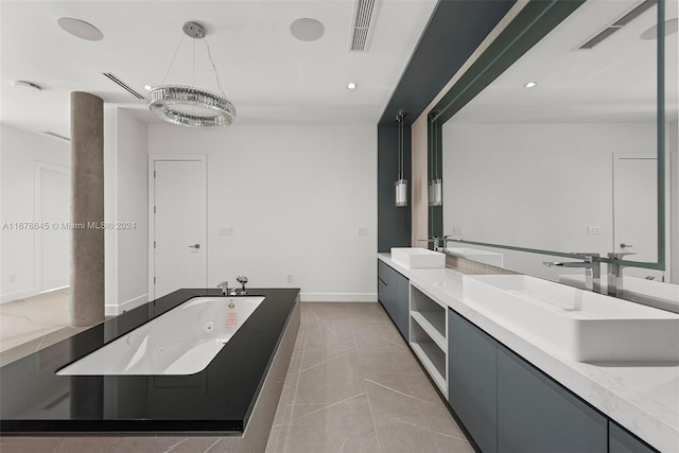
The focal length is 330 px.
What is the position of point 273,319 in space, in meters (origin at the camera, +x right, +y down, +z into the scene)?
(-0.45, 0.63, 2.21)

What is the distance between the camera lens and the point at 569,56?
5.43 feet

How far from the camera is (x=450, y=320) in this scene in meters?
1.88

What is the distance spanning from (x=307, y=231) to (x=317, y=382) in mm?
2839

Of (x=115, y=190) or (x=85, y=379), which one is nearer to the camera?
(x=85, y=379)

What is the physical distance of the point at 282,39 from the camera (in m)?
2.75

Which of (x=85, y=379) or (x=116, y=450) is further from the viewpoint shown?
(x=85, y=379)

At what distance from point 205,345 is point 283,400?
1015 mm

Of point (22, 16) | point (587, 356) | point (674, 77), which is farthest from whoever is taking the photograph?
point (22, 16)

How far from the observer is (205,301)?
2.92 m

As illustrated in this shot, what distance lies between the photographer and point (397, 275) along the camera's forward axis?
349 centimetres

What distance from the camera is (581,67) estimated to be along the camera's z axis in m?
1.59

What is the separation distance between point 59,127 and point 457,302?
6.54m

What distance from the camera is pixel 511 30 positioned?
211cm

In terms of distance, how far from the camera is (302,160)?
16.5ft

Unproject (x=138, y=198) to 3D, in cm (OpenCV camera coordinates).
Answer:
(-293, -40, 475)

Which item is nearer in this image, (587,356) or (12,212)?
(587,356)

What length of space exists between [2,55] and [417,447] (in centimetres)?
471

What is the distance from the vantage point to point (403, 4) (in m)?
2.29

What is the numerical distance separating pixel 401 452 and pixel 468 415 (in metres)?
0.40

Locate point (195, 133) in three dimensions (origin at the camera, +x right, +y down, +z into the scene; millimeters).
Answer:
(-2209, -1435, 5012)

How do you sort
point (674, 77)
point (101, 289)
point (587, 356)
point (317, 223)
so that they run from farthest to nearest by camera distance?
point (317, 223)
point (101, 289)
point (674, 77)
point (587, 356)

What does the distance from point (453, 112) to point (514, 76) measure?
100 centimetres
